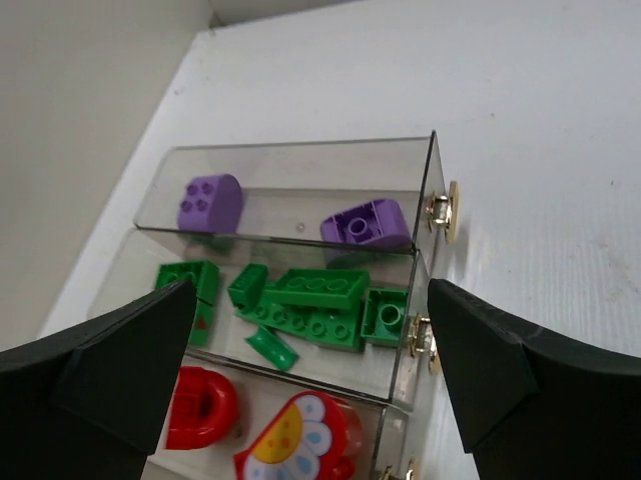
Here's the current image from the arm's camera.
Is it wrong to say that the green brick seen at <384, 317> sits right of the purple lego seen at <212, 200> from the camera's point of view? -> no
If the purple lego seen at <212, 200> and the green brick seen at <384, 317> were swept leftward together in the camera's view, which of the green brick seen at <384, 317> or the purple lego seen at <212, 200> would be at the back, liable to be bumped from behind? -> the green brick
